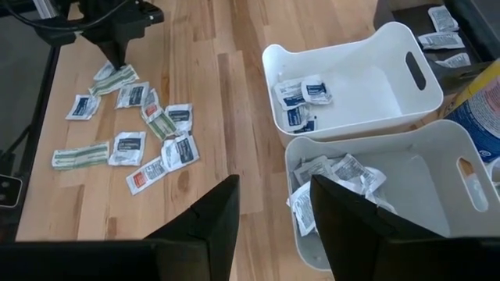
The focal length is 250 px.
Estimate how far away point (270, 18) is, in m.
0.468
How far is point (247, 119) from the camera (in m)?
0.391
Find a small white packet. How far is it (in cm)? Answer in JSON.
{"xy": [127, 154], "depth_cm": 38.6}
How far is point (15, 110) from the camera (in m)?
0.447
